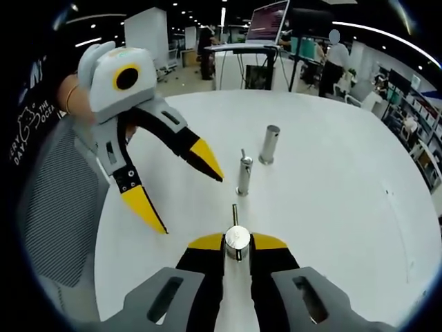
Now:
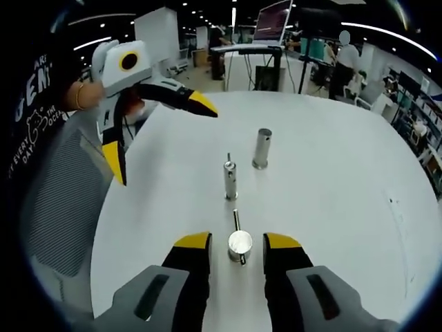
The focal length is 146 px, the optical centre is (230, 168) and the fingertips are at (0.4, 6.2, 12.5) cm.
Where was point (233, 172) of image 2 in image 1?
[249, 167]
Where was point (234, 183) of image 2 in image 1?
[249, 178]
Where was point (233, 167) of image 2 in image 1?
[250, 162]
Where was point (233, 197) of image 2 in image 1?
[245, 192]
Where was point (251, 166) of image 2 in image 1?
[258, 161]
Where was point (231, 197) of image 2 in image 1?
[243, 192]
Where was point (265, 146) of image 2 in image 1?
[272, 142]
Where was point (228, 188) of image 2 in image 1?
[241, 183]
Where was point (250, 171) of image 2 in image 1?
[258, 167]
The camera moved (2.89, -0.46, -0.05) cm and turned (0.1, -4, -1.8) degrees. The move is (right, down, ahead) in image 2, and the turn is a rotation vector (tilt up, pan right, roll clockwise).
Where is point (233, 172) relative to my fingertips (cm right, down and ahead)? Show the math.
In image 1: (249, 167)
Lens distortion: small
Corrected for the turn = (249, 167) rotated by (-0.1, 4, 1.8) degrees = (259, 168)
Shift in x = 259 − 233 = 26 px
Pixels from centre = 259 − 230 = 29 px
Depth = (focal length × move right − pixels from centre × move ahead) ÷ shift = (146 × 2.89 − 29 × (-0.05)) ÷ 26 = (421.94 − (-1.45)) ÷ 26 = 423.39 ÷ 26 = 16.3 cm
Right of the camera = (x − centre x) × depth ÷ focal length = (233 − 230) × 16.3 ÷ 146 = 0.3 cm
Down from the camera = (y − centre y) × depth ÷ focal length = (172 − 168) × 16.3 ÷ 146 = 0.4 cm
Offset = (right, down, depth) − fingertips = (0.3, 0.4, 16.3) − (0.4, 6.2, 12.5) = (-0.1, -5.8, 3.8) cm
Between the fingers? no
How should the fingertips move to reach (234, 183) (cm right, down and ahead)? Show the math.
In image 1: (249, 178)
Lens distortion: small
Corrected for the turn = (249, 178) rotated by (-0.1, 4, 1.8) degrees = (259, 179)
Shift in x = 259 − 234 = 25 px
Pixels from centre = 259 − 230 = 29 px
Depth = (focal length × move right − pixels from centre × move ahead) ÷ shift = (146 × 2.89 − 29 × (-0.05)) ÷ 25 = (421.94 − (-1.45)) ÷ 25 = 423.39 ÷ 25 = 16.9 cm
Right of the camera = (x − centre x) × depth ÷ focal length = (234 − 230) × 16.9 ÷ 146 = 0.5 cm
Down from the camera = (y − centre y) × depth ÷ focal length = (183 − 168) × 16.9 ÷ 146 = 1.7 cm
Offset = (right, down, depth) − fingertips = (0.5, 1.7, 16.9) − (0.4, 6.2, 12.5) = (0.1, -4.5, 4.4) cm
Between the fingers? no
